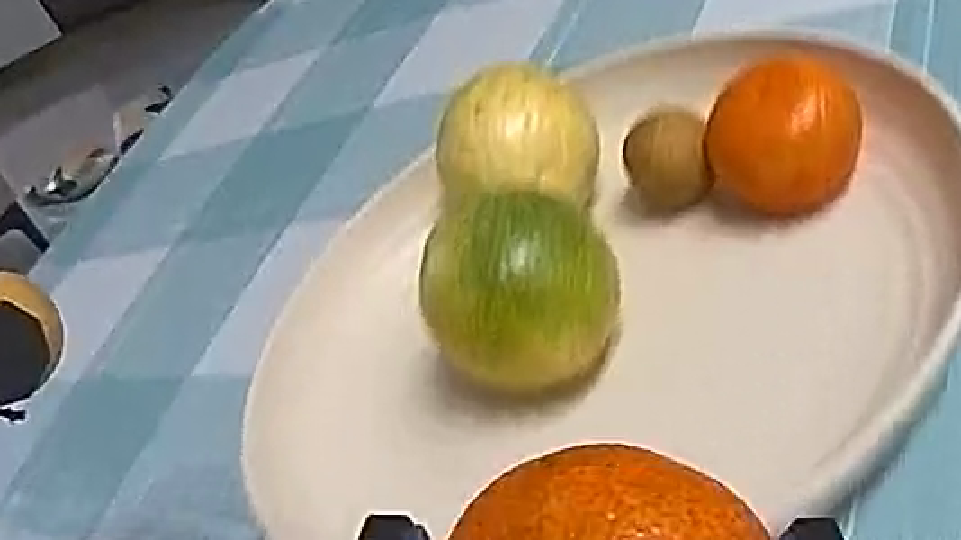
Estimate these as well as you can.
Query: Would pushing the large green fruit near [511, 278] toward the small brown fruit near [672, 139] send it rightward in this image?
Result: Yes.
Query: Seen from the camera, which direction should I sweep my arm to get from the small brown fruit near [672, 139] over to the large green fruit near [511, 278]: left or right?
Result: Left.
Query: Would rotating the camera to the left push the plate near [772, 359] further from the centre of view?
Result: Yes.
